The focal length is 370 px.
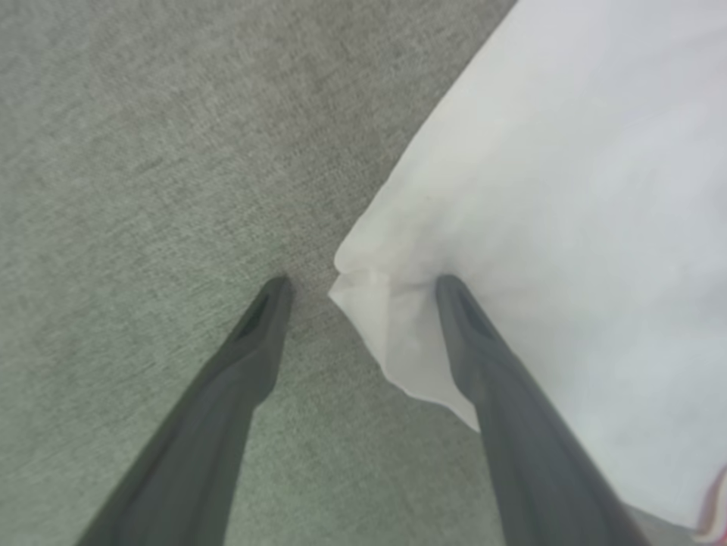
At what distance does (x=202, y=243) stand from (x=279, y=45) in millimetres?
55

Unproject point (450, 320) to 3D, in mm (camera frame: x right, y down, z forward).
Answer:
(21, 11, 89)

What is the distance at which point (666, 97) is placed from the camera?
9.1 centimetres

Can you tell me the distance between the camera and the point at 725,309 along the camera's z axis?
10.1cm

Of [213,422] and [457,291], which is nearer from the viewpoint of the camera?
[213,422]

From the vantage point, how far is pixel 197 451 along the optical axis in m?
0.063

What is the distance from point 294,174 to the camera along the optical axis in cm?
9.7

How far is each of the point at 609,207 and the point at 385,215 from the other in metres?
0.063

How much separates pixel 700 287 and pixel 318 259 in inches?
4.35

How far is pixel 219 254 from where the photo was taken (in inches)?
4.04

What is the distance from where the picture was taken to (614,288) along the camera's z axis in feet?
0.339

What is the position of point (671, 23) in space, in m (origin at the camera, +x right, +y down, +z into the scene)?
(0.078, -0.064, 0.085)

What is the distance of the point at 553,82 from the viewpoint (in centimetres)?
9.1

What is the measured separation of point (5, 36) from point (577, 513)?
15.5 centimetres

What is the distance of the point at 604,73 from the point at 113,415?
0.169 meters

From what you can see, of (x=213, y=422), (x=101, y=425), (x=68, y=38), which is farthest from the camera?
(x=101, y=425)

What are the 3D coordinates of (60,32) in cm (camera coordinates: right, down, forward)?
(-7.5, -6.0, 8.8)

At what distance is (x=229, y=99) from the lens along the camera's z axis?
9.2cm

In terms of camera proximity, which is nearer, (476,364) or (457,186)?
(476,364)

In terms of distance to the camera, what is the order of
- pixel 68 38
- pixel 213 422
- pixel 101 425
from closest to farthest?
pixel 213 422 → pixel 68 38 → pixel 101 425

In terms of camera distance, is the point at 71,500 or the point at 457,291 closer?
the point at 457,291

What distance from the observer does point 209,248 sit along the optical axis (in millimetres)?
102

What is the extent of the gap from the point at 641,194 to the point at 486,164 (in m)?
0.045
